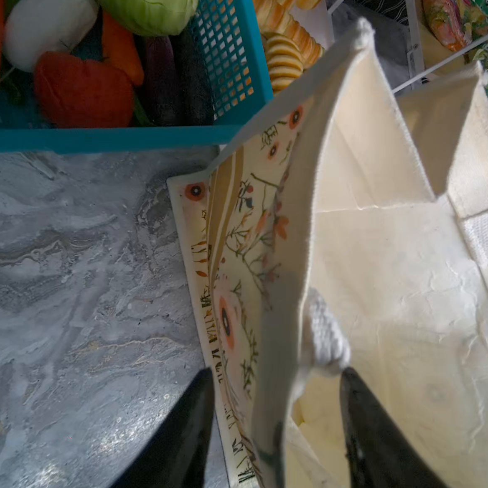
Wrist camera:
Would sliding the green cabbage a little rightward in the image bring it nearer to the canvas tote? Yes
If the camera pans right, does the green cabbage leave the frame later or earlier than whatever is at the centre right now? Earlier
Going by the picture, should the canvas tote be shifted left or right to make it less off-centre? Left
